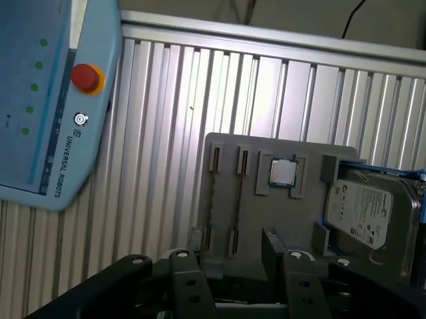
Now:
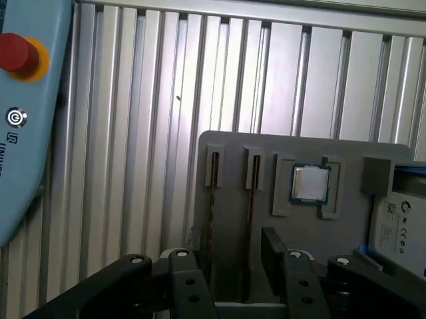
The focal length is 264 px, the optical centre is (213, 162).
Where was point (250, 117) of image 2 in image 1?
[242, 123]
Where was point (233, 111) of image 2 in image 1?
[231, 119]
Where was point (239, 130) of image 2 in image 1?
[235, 132]
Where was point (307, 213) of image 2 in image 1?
[281, 193]
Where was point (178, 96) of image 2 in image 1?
[191, 107]
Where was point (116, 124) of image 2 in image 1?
[146, 125]
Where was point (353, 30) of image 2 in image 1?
[318, 64]
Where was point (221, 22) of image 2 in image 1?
[224, 55]
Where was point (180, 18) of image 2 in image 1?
[195, 51]
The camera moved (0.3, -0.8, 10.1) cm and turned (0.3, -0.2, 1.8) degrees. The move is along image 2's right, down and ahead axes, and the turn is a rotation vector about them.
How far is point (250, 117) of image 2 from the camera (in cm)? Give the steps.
Same point in image 1: (242, 123)
Lens distortion: small
With the camera's turn undone = (242, 123) rotated by (-0.3, 0.2, -1.8) degrees = (242, 123)
Parallax in x = 242 - 250 = -8 px, too small to triangulate
Estimated depth: about 25.5 cm
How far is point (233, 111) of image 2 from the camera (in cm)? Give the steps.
Same point in image 1: (231, 119)
Lens distortion: small
With the camera's turn undone = (231, 119) rotated by (-0.3, 0.2, -1.8) degrees = (231, 120)
Parallax in y = 120 - 111 = 9 px, too small to triangulate
Estimated depth: about 25.5 cm
